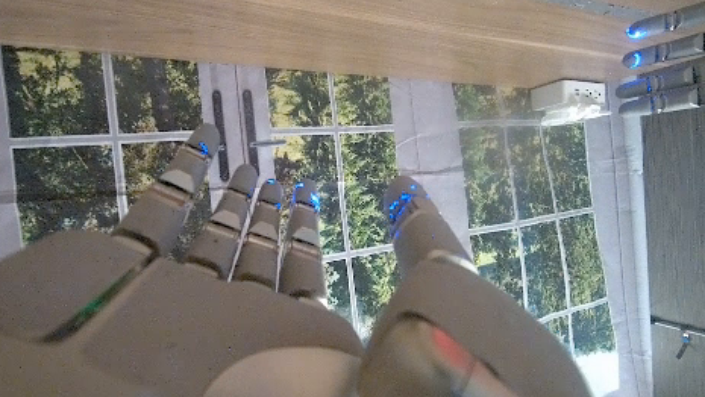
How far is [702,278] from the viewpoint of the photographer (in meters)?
1.41

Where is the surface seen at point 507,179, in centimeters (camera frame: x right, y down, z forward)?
(31.5, -3.6, 75.1)

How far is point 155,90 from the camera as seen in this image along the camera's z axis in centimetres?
44.6

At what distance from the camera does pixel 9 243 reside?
0.37 m

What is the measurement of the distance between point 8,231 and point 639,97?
2.339 feet

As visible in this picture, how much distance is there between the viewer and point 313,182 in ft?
1.81

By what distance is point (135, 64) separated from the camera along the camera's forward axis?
434 millimetres

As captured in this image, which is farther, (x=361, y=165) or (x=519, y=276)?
(x=519, y=276)

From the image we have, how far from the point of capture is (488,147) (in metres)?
0.73

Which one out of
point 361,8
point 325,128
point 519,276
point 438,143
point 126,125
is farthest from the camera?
point 519,276

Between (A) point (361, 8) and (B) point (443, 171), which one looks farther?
(B) point (443, 171)

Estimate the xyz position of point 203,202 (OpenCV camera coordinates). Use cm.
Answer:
(-21.7, 0.5, 46.9)

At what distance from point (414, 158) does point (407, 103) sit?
0.307 feet

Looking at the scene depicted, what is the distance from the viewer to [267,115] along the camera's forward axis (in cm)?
51.8

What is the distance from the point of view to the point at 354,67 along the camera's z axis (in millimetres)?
558

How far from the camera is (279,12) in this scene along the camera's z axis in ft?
1.22

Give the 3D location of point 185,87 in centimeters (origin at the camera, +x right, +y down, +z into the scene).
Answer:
(-24.1, -14.8, 46.3)

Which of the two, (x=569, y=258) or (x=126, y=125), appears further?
(x=569, y=258)

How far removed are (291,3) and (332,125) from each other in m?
0.23

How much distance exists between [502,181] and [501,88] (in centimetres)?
17.9

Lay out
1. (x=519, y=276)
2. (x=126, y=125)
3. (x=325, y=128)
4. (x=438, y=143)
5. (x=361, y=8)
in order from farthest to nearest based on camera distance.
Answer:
1. (x=519, y=276)
2. (x=438, y=143)
3. (x=325, y=128)
4. (x=126, y=125)
5. (x=361, y=8)

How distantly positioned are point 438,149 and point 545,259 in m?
0.35

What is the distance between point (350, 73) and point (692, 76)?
0.40 m
